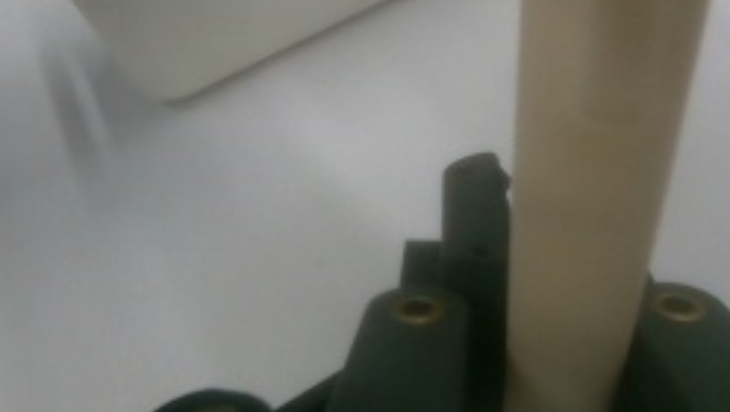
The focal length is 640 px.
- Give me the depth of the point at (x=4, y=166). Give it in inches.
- 12.0 in.
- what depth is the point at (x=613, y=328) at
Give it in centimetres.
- 6.6 cm.
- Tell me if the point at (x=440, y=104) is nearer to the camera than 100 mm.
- No.
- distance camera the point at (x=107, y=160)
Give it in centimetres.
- 29.2 cm.
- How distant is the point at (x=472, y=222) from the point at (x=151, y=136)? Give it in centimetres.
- 23.1 cm.
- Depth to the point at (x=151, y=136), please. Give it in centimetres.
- 29.5 cm.
